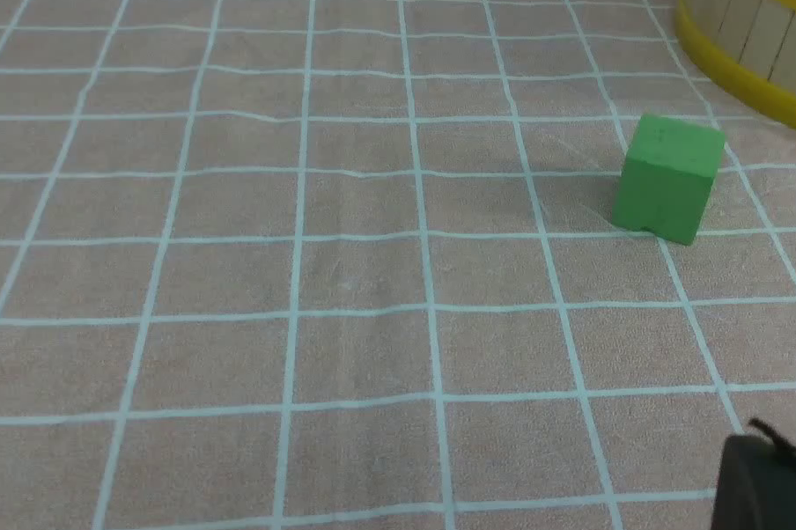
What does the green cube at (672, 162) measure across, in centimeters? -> 3.1 cm
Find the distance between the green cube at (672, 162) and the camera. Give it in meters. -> 0.277 m
